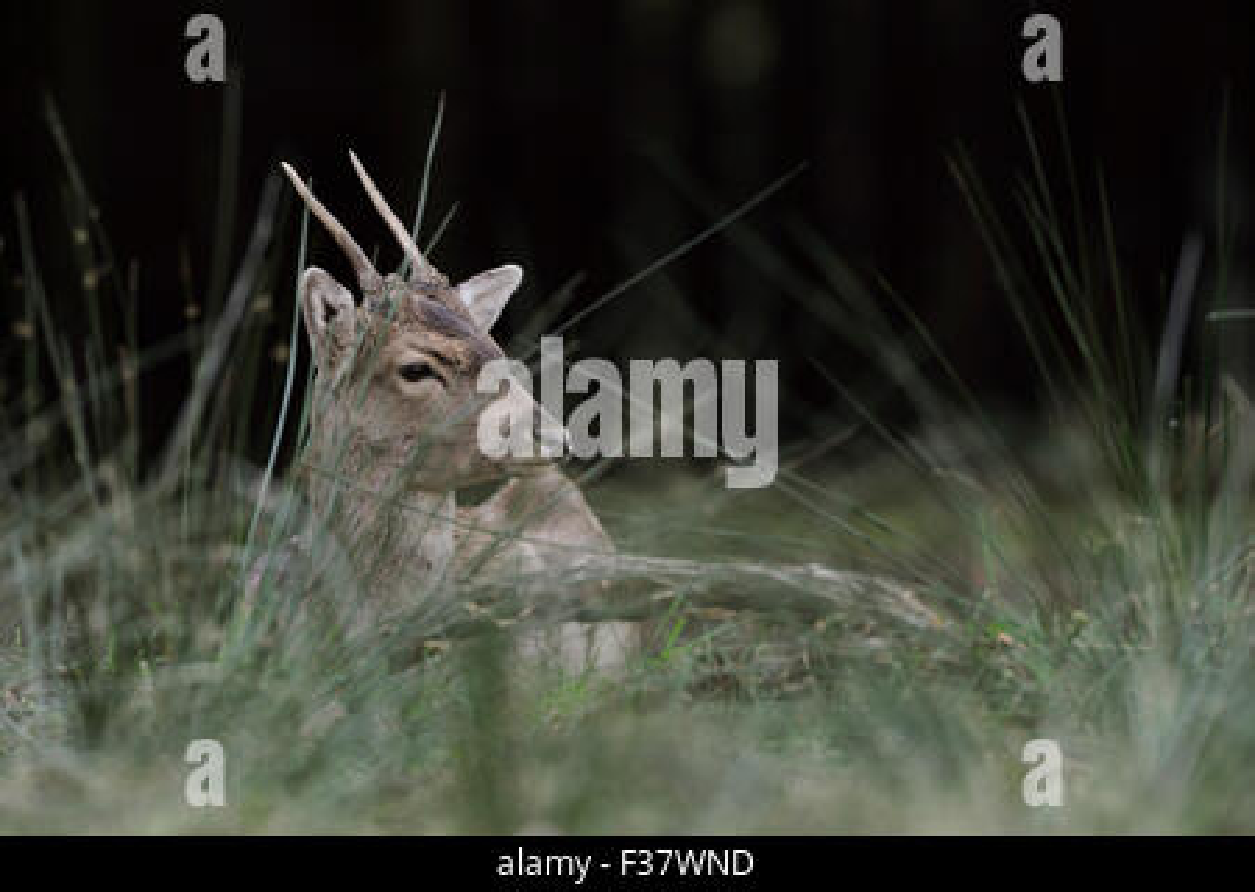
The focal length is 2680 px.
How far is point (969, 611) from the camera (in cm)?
227.7
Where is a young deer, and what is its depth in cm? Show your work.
Location: (433, 433)
Edges: (288, 165), (567, 662)
Size in pixels = sqrt((567 - 288)^2 + (662 - 165)^2) = 570 px
Real size ≈ 50.0 cm
Depth = focal length * real size / size in pixels = 2680 * 50.0 / 570 = 235.1 cm
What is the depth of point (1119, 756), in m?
2.045
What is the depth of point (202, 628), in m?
2.185
